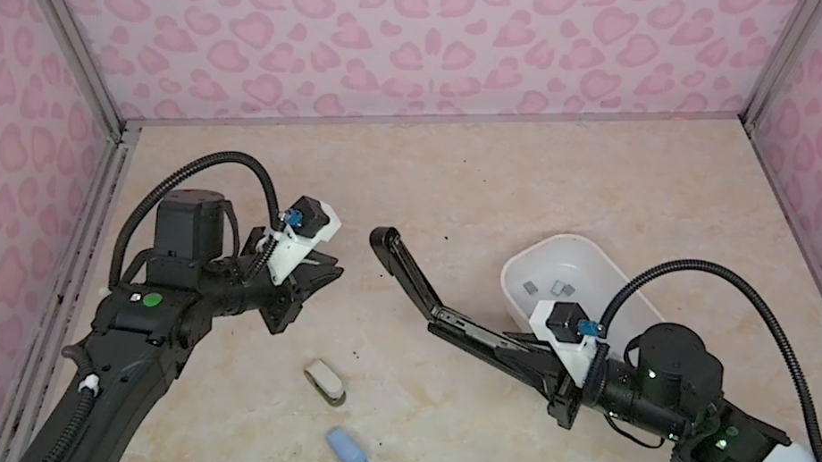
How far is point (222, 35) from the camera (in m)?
1.13
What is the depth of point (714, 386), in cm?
60.3
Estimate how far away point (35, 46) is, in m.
1.03
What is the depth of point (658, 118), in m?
1.25
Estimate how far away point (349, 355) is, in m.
0.94
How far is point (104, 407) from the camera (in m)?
0.49
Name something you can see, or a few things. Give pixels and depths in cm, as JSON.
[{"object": "beige mini stapler", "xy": [318, 373], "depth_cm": 89.6}, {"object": "blue mini stapler", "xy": [353, 457], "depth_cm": 82.1}]
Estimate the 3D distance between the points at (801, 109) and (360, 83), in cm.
75.9
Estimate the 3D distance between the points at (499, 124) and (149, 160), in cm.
63.3
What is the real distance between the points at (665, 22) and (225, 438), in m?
0.93
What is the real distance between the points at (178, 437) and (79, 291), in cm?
30.8
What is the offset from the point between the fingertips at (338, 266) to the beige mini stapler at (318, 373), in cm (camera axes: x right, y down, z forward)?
-3.7, 15.8, 12.0
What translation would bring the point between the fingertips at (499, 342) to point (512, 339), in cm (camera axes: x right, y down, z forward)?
1.4, -0.6, -1.0
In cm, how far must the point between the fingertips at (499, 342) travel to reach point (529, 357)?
5.3
